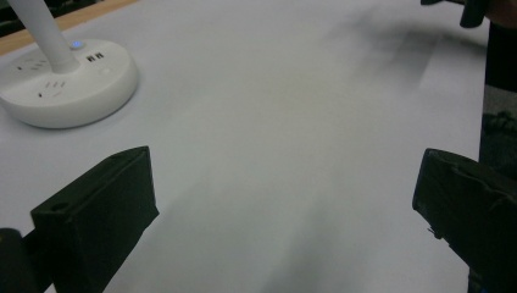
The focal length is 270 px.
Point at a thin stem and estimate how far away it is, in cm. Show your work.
Position in the image: (43, 32)
Edge pixels: (34, 38), (56, 24)
Apparent size = sqrt((56 - 34)^2 + (38 - 24)^2) = 26 px
True size ≈ 2.0 cm
Distance = focal length * true size / apparent size = 270 * 2.0 / 26 = 20.8 cm
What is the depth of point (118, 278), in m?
0.161
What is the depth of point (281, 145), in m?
0.235
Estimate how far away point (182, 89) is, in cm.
28.3
